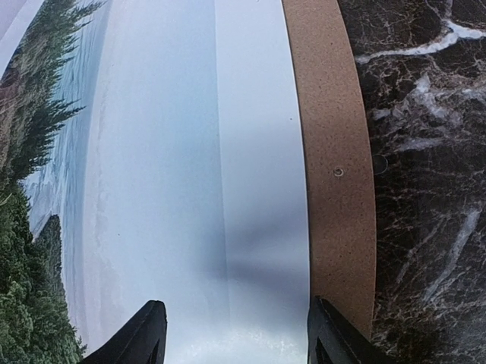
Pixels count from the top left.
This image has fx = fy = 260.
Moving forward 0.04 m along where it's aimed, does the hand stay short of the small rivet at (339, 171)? No.
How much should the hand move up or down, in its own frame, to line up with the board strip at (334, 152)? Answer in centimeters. 5.6 cm up.
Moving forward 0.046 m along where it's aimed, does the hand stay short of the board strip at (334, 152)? No.
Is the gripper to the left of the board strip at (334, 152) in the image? Yes.
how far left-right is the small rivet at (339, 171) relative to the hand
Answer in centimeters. 4.0 cm right.
